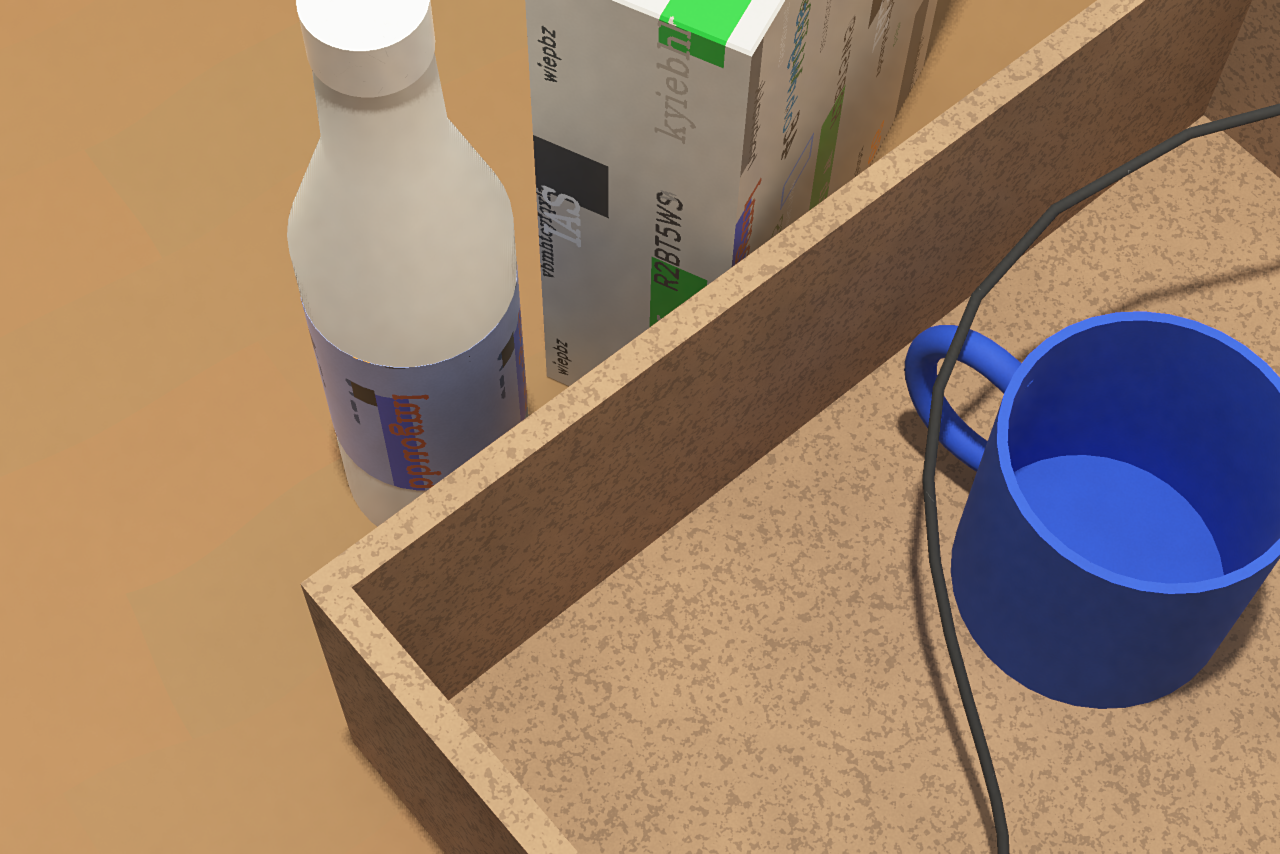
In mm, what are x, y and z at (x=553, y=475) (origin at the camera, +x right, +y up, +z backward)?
(-23, -13, -557)

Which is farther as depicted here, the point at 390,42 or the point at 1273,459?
the point at 1273,459

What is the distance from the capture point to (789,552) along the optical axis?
0.652 meters

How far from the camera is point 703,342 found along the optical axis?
56.3 cm

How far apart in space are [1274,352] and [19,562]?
41.5cm

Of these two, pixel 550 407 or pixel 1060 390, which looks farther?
pixel 1060 390

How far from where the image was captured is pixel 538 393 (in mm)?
682

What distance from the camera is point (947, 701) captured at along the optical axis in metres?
0.630

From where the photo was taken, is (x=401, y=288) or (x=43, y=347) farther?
(x=43, y=347)

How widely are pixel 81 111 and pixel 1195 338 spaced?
394 millimetres

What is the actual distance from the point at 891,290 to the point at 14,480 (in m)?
0.287

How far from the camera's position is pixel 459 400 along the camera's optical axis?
1.892ft

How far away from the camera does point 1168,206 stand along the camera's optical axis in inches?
28.18

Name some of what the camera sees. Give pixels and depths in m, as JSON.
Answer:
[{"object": "mug", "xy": [1120, 488], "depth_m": 0.660}]

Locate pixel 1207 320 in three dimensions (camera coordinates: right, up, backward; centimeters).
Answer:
(19.1, 3.6, -69.4)

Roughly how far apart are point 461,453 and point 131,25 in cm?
25.1

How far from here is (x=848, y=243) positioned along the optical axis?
584mm

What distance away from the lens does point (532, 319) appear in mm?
695
